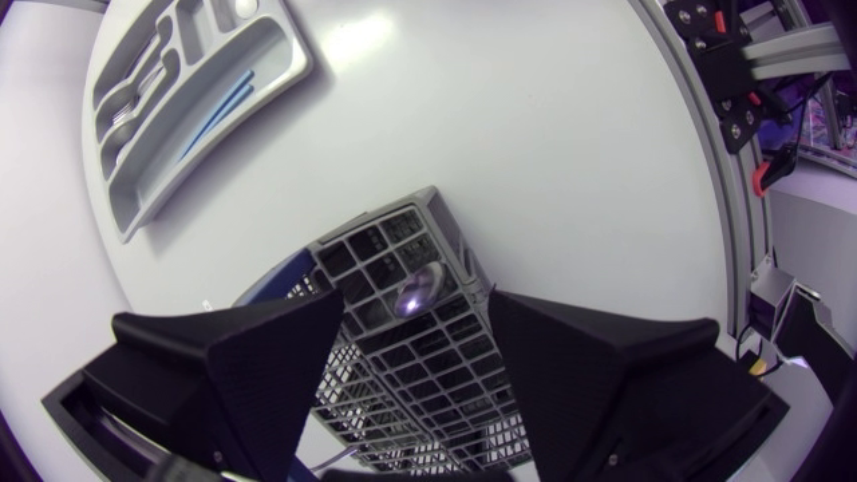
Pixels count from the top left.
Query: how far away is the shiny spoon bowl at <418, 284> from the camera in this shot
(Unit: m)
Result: roughly 0.135 metres
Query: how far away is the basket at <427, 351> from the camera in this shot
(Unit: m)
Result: roughly 0.160 metres
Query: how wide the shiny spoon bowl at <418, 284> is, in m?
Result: roughly 0.017 metres
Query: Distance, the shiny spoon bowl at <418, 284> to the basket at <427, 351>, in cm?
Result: roughly 5.2 centimetres
